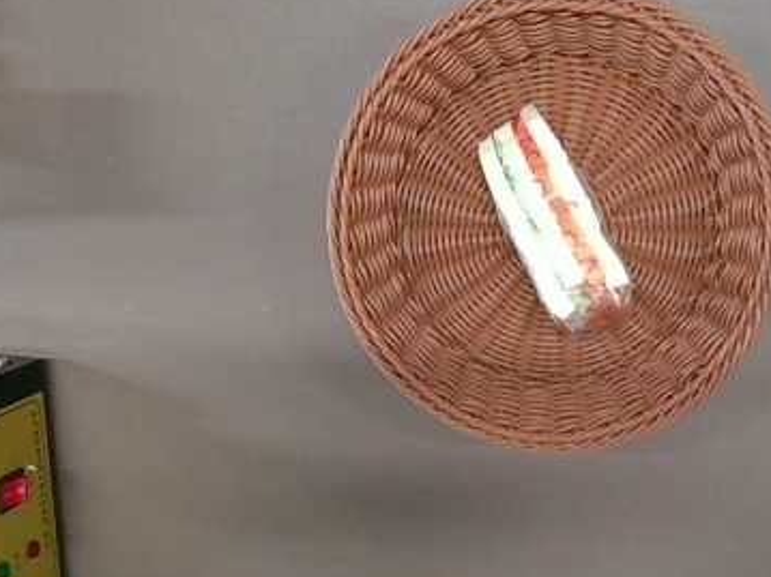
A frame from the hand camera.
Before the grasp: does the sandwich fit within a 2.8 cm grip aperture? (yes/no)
no
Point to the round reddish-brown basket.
(x=417, y=312)
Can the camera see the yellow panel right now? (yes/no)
yes
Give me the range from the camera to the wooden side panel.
I don't see any wooden side panel in this image.
